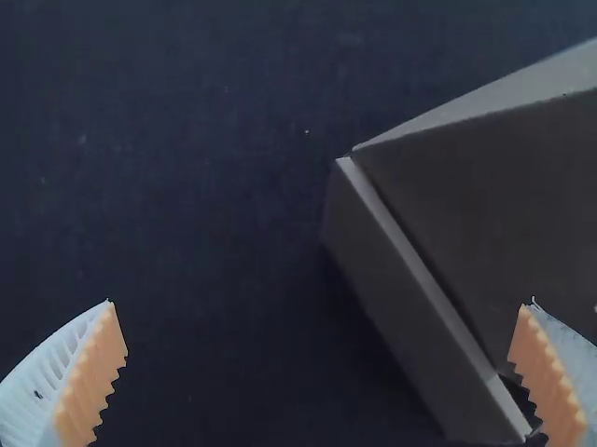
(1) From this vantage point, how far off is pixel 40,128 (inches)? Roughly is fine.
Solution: 11 inches.
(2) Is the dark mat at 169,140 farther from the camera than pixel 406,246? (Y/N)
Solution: Y.
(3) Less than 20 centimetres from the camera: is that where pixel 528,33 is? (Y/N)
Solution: N.
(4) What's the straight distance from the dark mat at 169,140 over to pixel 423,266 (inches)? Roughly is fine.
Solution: 7 inches.
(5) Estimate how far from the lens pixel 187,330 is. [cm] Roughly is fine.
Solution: 25 centimetres.
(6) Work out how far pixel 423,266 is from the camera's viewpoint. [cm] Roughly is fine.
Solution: 18 centimetres.
